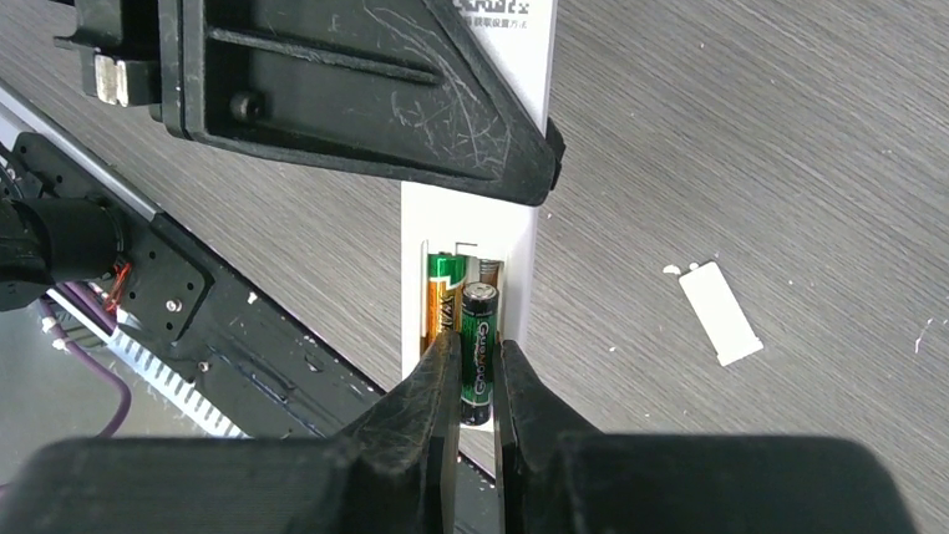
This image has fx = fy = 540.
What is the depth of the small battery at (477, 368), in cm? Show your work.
True size ≈ 3.9 cm
Endpoints: (475, 425), (480, 283)
Size in the image = √((480 − 475)² + (425 − 283)²) = 142 px
Distance from the camera = focal length × true size / size in the image = 540 × 3.9 / 142 = 14.8 cm
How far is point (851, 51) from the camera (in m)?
0.29
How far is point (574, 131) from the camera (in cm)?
33.3
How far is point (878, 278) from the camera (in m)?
0.31
